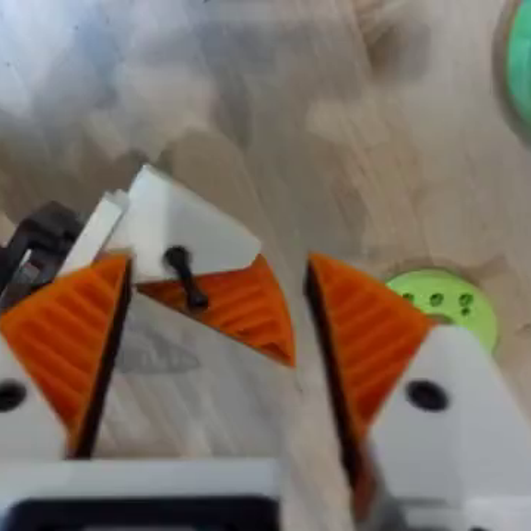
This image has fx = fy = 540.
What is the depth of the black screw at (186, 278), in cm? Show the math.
True size ≈ 2.7 cm
Edge pixels: (171, 246), (202, 309)
Size in pixels = √((202 - 171)² + (309 - 246)²) = 70 px
Depth = focal length × true size / size in pixels = 540 × 2.7 / 70 = 20.8 cm
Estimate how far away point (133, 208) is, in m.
0.20
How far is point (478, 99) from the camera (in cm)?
33.3
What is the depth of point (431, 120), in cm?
33.9
